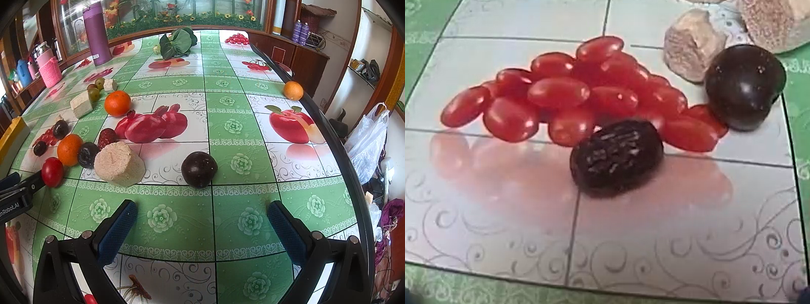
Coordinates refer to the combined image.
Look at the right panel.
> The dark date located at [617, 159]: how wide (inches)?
1.1 in
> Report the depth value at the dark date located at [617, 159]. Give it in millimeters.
123 mm
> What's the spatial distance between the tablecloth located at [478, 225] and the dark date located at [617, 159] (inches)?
1.7 in
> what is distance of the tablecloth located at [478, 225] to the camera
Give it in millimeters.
126 mm
